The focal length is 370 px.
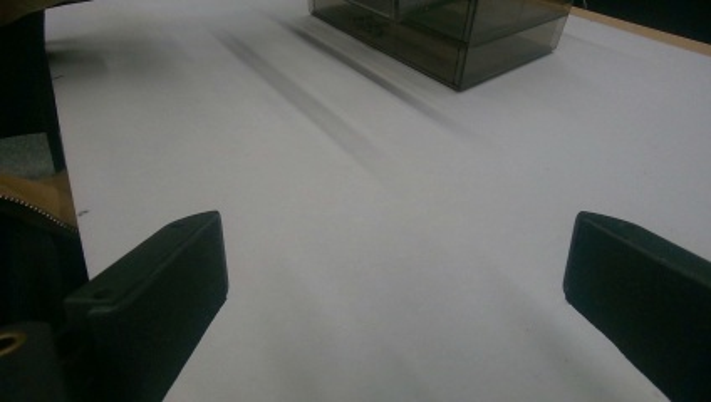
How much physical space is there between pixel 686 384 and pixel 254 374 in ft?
0.409

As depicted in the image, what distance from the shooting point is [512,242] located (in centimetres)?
18.3

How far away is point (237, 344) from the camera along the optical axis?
144mm

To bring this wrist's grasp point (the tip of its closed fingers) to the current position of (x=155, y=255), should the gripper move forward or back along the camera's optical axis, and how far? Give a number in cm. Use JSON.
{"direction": "back", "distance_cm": 4.8}

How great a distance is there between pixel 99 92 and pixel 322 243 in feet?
0.795

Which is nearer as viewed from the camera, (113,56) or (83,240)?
(83,240)

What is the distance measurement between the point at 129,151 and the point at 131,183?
3.4 centimetres

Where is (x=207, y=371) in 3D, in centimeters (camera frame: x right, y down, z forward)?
(-5.6, 6.5, 13.7)

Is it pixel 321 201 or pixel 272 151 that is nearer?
pixel 321 201

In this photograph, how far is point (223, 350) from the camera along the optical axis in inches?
5.62

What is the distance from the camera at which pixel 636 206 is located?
20.2 cm

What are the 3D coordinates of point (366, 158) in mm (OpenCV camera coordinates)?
(7, -27, 232)

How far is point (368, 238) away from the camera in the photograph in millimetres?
184

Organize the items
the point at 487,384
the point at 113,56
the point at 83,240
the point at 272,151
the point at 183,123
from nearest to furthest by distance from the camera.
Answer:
the point at 487,384
the point at 83,240
the point at 272,151
the point at 183,123
the point at 113,56

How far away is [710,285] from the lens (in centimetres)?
6.4

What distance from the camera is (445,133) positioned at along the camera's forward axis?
25.2cm

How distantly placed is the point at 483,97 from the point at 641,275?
0.244 m

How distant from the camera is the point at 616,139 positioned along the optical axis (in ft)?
0.814

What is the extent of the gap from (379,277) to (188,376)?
0.086 meters

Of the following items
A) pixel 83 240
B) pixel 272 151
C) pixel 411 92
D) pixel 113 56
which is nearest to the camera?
pixel 83 240

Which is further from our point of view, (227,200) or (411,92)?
(411,92)

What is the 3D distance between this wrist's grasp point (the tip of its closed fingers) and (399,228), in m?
0.079

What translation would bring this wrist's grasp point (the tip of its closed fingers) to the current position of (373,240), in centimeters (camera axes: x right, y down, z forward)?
(0.0, 1.3, 7.1)

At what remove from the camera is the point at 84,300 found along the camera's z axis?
0.052 m

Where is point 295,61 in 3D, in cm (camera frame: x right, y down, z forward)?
(-5.4, -12.8, 33.4)

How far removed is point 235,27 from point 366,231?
32.1 centimetres

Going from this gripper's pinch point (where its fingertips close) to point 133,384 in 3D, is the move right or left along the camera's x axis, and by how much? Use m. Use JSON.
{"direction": "left", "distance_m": 0.043}
